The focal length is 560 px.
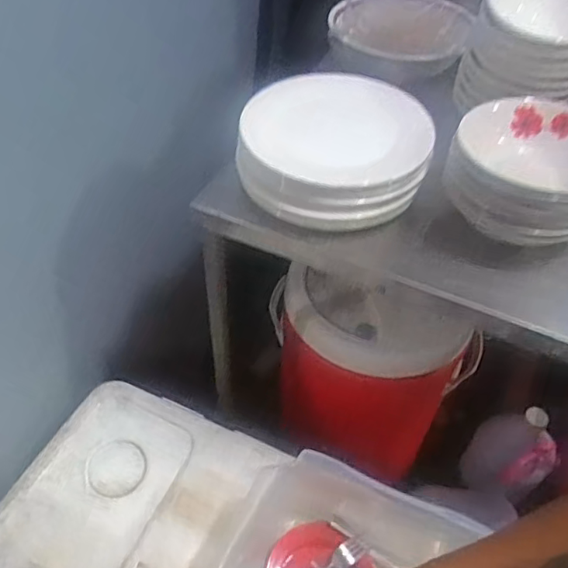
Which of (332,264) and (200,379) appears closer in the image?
(332,264)

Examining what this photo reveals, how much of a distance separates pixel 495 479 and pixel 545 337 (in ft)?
2.157

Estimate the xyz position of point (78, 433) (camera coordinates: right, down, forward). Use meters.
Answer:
(-0.307, 0.223, 0.826)

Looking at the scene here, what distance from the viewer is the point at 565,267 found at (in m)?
0.550

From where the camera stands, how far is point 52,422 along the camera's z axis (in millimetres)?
901

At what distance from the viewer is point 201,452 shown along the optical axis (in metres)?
0.821

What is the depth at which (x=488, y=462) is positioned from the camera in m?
1.066

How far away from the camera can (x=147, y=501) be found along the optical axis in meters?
0.783

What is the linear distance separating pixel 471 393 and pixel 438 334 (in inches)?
11.73

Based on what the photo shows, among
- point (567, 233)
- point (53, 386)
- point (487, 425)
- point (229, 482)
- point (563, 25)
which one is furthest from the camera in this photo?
point (487, 425)

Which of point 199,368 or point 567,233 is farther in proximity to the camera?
point 199,368

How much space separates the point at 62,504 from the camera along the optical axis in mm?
763

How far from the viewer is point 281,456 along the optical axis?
2.679 ft

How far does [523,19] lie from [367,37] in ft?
0.689

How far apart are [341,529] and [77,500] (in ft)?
1.194

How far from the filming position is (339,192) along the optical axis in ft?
1.750

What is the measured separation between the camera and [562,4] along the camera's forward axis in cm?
64.9

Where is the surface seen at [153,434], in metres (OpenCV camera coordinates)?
(-0.196, 0.226, 0.834)

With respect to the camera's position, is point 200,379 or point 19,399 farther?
point 200,379

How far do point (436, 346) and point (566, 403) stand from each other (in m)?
0.381

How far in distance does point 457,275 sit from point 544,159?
143 millimetres

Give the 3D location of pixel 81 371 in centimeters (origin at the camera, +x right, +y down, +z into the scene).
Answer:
(-34.6, 14.9, 94.1)

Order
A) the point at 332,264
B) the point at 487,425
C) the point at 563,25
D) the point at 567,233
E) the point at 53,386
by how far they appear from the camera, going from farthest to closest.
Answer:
1. the point at 487,425
2. the point at 53,386
3. the point at 563,25
4. the point at 332,264
5. the point at 567,233
